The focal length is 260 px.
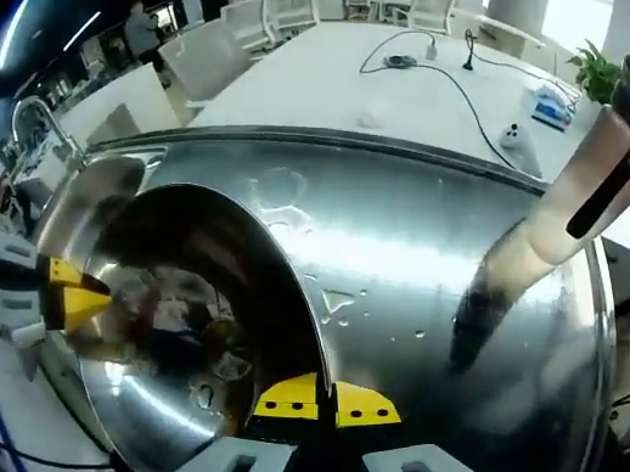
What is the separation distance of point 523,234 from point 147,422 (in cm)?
39.9

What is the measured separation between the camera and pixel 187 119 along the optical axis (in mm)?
2012

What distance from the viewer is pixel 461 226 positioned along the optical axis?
0.772 feet

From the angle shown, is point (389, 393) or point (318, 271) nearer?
point (389, 393)

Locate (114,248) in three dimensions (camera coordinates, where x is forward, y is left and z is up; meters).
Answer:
(0.139, 0.139, -0.006)

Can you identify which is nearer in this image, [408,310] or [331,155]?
[408,310]

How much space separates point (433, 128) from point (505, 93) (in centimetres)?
40.0

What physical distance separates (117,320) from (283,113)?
1.464ft

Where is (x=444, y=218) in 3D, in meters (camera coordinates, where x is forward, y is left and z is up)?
(0.243, -0.133, 0.020)

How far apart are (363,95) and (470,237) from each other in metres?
0.394

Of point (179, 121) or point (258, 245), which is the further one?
point (179, 121)

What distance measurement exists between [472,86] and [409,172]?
49.5 cm

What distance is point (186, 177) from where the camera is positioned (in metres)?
0.332

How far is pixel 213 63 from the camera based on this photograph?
99.9 centimetres

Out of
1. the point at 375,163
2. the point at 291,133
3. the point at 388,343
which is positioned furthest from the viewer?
the point at 291,133

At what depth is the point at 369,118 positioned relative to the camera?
1.394 ft

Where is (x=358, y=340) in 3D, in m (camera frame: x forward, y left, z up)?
(0.190, -0.034, -0.082)

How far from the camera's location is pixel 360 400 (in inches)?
3.16

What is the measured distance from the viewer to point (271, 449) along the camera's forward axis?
51mm

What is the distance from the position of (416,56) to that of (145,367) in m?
0.936

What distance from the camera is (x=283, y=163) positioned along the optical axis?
1.023ft

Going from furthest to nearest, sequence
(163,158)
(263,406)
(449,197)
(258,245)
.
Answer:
1. (163,158)
2. (449,197)
3. (258,245)
4. (263,406)

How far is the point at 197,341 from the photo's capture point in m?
0.157
